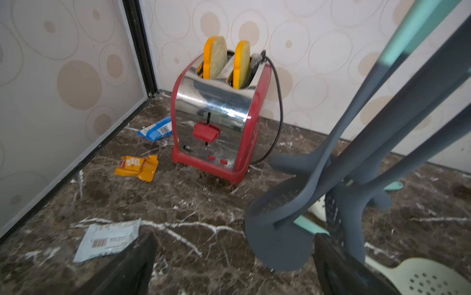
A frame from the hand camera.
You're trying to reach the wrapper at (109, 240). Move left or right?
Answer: left
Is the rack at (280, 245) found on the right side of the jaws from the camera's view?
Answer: yes
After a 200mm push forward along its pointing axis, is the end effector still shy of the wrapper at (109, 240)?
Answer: no
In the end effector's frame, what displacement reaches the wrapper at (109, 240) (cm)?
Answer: left 20.6cm, then down 16.4cm, then forward 11.6cm
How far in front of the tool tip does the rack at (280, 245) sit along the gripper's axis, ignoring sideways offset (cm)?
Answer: ~13.8cm
